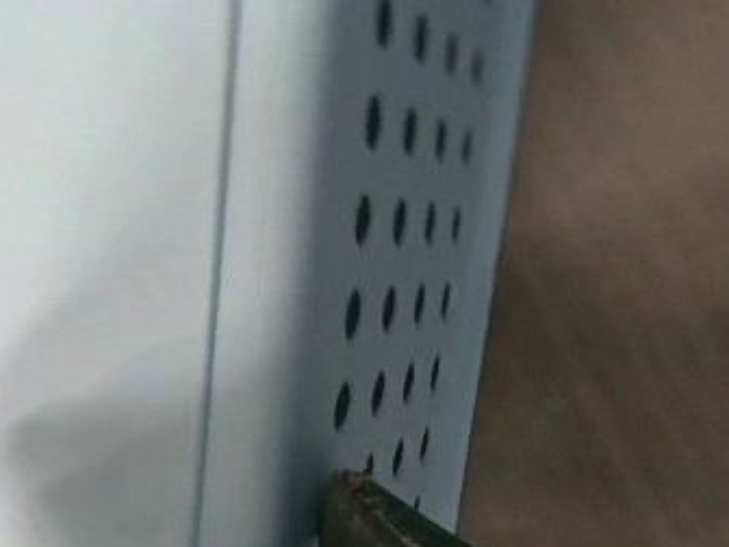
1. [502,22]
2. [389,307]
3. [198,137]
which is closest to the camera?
[198,137]

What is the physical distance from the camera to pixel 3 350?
0.146m

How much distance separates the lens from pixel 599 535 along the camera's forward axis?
0.201 meters

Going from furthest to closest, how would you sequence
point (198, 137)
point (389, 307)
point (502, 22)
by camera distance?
point (502, 22), point (389, 307), point (198, 137)

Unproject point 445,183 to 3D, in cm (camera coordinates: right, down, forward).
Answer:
(1.3, -1.6, 17.7)

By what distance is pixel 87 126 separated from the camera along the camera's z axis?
140 mm

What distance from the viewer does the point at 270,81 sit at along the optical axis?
0.428ft

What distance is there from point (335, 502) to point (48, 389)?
0.159 ft

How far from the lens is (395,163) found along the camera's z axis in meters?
0.155

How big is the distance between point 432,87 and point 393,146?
0.018 m

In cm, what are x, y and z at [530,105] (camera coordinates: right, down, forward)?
(3.1, -3.3, 20.3)

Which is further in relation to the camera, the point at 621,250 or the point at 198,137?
the point at 621,250

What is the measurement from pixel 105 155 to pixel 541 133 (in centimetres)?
9.7

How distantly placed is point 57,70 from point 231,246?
0.041 m

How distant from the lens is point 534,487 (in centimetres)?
20.5

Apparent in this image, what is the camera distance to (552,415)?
20.4cm

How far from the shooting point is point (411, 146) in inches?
6.35

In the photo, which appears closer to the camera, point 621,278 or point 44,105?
point 44,105

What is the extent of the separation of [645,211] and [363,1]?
0.083 meters

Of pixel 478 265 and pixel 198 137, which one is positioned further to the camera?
pixel 478 265

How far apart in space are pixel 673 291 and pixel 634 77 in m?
0.041

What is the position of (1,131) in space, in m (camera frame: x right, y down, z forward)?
(-0.058, -0.023, 0.145)

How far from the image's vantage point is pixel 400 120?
155 millimetres
